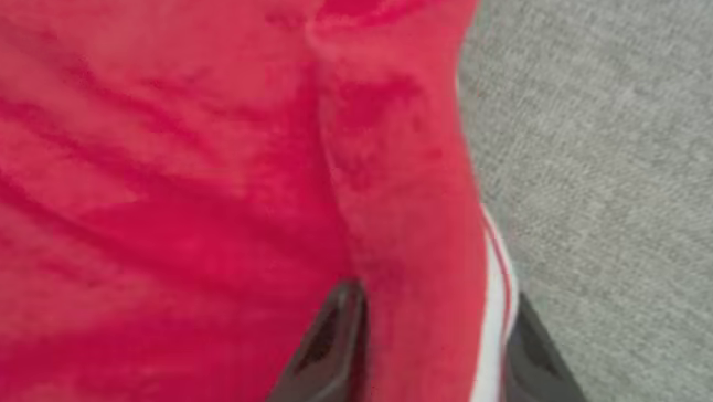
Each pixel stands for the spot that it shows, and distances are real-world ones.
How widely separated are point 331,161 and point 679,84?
71 millimetres

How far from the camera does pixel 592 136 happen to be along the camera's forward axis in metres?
0.103

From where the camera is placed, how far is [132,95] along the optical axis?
0.106 metres

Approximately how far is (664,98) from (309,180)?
72 mm

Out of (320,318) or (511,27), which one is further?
(511,27)

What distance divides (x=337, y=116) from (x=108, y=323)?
5.5 cm

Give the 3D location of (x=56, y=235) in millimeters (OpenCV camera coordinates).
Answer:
(-54, 7, 103)

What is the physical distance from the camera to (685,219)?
99mm

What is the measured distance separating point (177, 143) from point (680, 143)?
9.6 cm

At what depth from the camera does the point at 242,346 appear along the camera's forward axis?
0.316 ft

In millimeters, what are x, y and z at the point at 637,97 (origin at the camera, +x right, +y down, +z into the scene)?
(56, -21, 104)

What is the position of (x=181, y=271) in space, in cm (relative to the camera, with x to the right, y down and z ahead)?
(-3.1, 1.3, 10.0)

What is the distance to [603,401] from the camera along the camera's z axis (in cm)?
9.4

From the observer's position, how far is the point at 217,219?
10.1 cm

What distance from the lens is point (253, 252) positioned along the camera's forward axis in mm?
99

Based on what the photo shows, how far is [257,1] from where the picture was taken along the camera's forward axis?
108mm

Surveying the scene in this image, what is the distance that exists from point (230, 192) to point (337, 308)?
0.030 metres

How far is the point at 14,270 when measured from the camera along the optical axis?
10.2 cm
